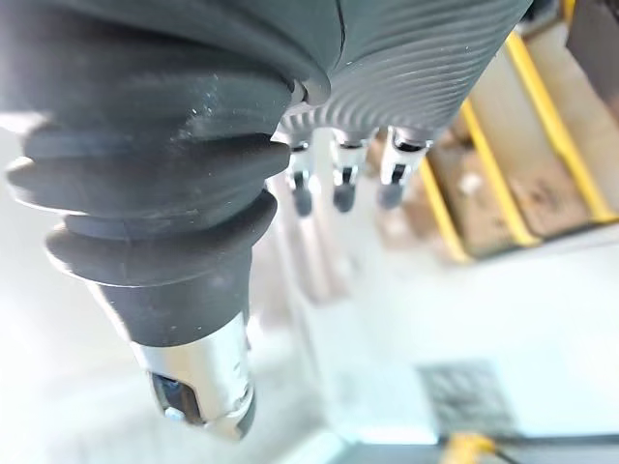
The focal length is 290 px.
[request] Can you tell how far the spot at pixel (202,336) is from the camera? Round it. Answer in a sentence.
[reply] The depth is 8 cm.
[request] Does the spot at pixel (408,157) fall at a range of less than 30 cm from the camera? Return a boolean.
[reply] true
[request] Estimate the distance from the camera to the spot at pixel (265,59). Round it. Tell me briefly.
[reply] Around 5 cm.
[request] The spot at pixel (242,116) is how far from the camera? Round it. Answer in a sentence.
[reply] That's 6 cm.
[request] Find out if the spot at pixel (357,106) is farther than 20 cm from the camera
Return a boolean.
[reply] false
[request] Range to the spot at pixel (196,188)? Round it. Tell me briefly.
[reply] About 6 cm from the camera.
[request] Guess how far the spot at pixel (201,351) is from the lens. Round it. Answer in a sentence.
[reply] The camera is 8 cm from the spot at pixel (201,351).
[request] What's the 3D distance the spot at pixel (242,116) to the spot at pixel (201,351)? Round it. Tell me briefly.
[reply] Somewhere around 6 cm.
